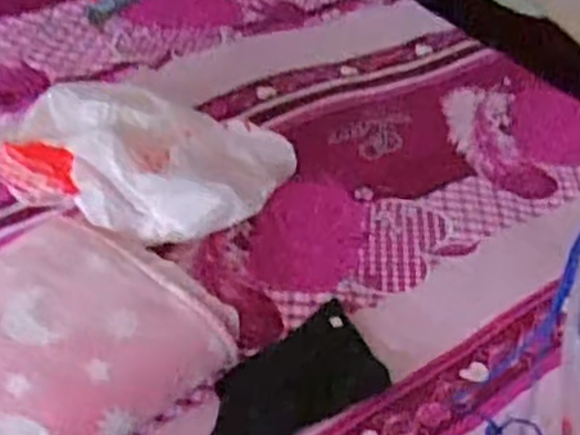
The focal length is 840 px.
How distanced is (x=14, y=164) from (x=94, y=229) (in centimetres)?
12.9

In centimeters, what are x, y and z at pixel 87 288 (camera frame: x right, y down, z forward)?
(-24.3, 8.9, 109.0)

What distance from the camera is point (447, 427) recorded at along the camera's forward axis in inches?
41.93

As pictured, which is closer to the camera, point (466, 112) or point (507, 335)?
point (507, 335)

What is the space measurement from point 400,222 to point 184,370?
0.448 metres

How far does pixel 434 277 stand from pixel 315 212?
0.226 m

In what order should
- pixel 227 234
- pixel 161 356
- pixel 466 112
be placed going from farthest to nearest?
pixel 466 112 > pixel 227 234 > pixel 161 356

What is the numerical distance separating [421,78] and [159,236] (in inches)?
29.56

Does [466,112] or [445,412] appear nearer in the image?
[445,412]

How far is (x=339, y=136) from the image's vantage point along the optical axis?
1552 millimetres

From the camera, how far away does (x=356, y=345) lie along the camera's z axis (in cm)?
114.8

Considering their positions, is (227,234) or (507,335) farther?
(227,234)

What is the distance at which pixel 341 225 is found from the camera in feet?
4.374

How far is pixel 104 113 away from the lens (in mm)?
1188

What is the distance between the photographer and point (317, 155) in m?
1.479

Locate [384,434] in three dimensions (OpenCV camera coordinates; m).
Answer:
(0.121, 0.273, 1.042)

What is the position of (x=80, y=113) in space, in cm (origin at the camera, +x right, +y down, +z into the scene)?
(-27.4, -13.8, 119.2)

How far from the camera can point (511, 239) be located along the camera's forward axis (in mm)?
1345

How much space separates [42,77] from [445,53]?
804 mm

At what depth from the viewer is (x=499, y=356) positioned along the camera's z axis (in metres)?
1.135

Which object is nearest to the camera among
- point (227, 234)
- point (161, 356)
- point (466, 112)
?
point (161, 356)

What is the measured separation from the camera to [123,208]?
1197 mm

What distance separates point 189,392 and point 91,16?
106.7cm
